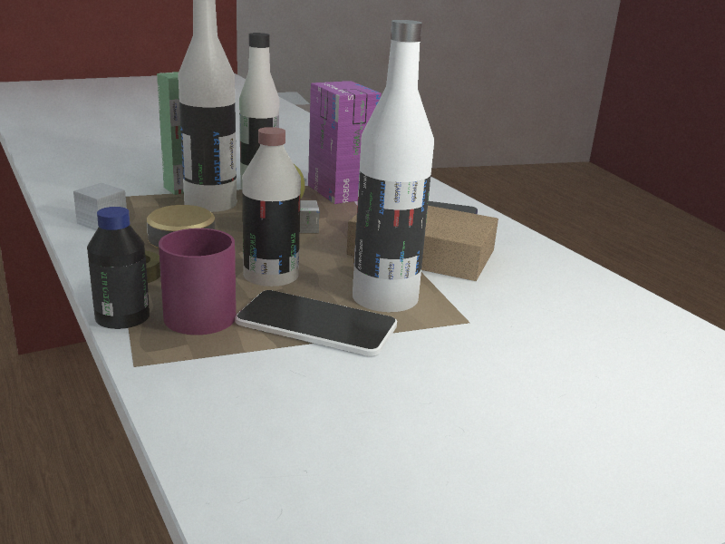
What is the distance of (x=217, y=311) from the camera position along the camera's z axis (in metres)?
0.744

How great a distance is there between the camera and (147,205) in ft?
3.498

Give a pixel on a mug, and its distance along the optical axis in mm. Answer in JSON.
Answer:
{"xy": [198, 280], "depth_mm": 721}

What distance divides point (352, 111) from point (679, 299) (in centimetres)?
191.1

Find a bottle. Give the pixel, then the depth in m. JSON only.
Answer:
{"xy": [271, 213], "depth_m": 0.816}

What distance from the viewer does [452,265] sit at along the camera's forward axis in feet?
2.952

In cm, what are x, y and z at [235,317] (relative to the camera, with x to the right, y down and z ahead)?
(-13.3, 4.8, 76.9)

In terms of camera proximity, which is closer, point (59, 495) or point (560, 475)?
point (560, 475)

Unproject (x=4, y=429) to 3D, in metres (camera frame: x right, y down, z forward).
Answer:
(-0.842, 0.370, 1.737)

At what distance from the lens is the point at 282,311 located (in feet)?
2.572

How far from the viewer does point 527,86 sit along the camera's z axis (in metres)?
3.793

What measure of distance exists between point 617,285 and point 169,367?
54.8cm

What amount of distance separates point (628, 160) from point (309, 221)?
10.428 feet

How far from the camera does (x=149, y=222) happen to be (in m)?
0.923

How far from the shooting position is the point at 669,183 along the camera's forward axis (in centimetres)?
351.7

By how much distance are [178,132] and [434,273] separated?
1.454 feet

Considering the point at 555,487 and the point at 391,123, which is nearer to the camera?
the point at 555,487

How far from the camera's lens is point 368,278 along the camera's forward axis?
804 millimetres

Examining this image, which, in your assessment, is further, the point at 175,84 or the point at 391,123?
the point at 175,84
